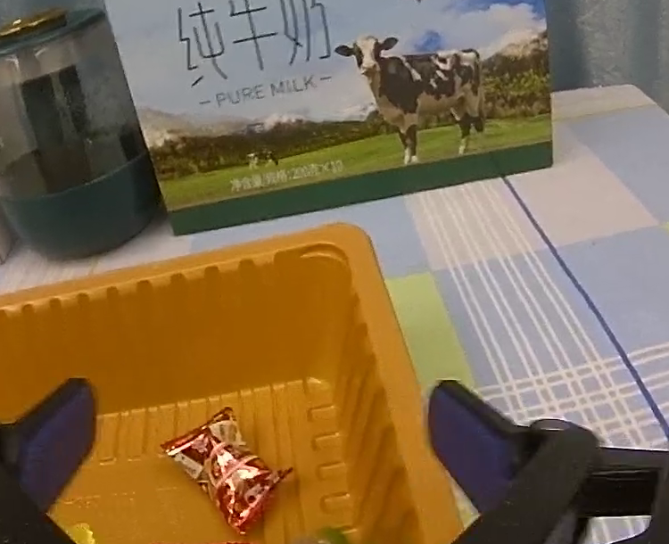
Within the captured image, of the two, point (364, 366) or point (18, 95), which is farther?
point (18, 95)

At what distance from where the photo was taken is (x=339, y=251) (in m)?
0.280

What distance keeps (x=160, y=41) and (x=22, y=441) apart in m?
0.344

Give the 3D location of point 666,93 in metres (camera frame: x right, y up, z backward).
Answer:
(0.363, 0.185, -0.636)

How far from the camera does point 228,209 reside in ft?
1.473

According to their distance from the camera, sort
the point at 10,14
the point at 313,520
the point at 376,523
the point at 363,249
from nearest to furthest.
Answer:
1. the point at 376,523
2. the point at 313,520
3. the point at 363,249
4. the point at 10,14

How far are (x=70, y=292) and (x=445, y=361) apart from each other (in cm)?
17.9

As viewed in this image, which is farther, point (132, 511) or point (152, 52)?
point (152, 52)

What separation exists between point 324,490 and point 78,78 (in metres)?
0.300

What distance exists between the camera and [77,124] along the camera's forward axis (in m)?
0.407

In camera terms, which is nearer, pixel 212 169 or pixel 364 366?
pixel 364 366

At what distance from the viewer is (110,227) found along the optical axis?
44.3cm

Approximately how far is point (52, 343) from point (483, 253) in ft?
0.793

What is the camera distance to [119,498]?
26.9cm

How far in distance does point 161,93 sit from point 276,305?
0.188 metres

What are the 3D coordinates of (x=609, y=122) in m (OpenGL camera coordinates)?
(0.224, 0.116, -0.495)

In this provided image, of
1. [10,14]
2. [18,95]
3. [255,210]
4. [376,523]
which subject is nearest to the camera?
[376,523]

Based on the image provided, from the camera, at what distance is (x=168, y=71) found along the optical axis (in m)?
0.395

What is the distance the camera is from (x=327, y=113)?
0.419 m

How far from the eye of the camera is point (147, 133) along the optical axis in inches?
16.41

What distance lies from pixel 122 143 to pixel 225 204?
8.2 cm

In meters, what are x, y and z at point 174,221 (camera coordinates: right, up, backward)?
(-0.110, 0.035, -0.451)

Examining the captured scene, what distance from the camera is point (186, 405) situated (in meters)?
0.309
